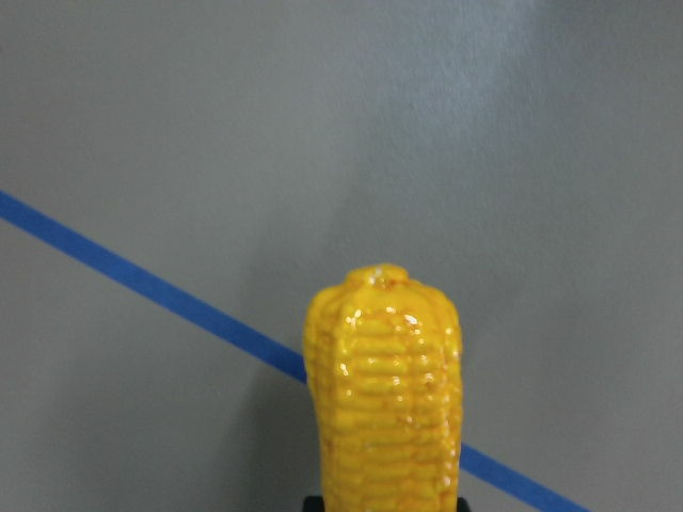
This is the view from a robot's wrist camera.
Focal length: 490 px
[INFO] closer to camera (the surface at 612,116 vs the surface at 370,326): The surface at 370,326.
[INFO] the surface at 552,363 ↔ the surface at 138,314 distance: 0.17m.
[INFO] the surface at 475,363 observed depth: 0.21m.
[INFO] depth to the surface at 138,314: 0.20m.
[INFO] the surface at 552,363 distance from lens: 0.21m.
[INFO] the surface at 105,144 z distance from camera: 0.20m.
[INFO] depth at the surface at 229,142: 0.20m.
